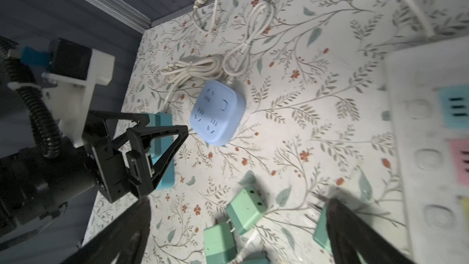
For a time-of-flight sensor at the lens, would the light blue socket cube near (216, 112) or the white power strip return its echo later? Answer the light blue socket cube near (216, 112) or the white power strip.

the light blue socket cube

If you widened the canvas to add room next to the white power strip on the side away from the light blue socket cube near (216, 112), which edge would you extend, left or right?

right

Put a dot at the midpoint of the light blue socket cube near (216, 112) and the white power strip: is the white power strip to the dot's right or left?

right

With focus locked on the white power strip, does the light blue socket cube near (216, 112) sit behind the focus or in front of the focus?

behind the focus

